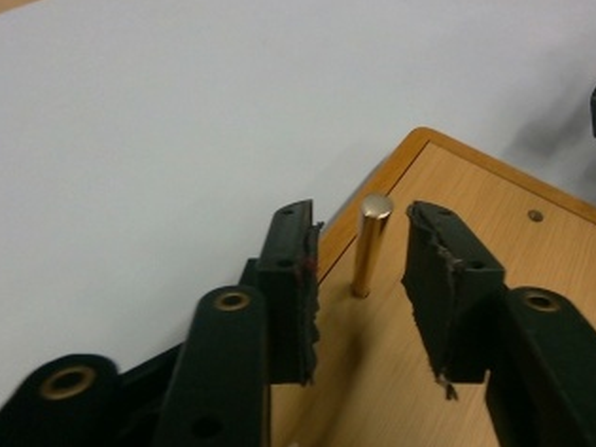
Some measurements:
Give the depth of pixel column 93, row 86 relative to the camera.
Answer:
It's 21.8 centimeters away.
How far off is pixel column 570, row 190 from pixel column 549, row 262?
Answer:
Best guess: 7.4 centimeters.
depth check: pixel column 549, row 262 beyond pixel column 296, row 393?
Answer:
Yes
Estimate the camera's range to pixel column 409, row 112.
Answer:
Its depth is about 21.9 centimeters.
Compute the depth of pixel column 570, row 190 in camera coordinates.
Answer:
The camera is 19.1 centimeters from pixel column 570, row 190.
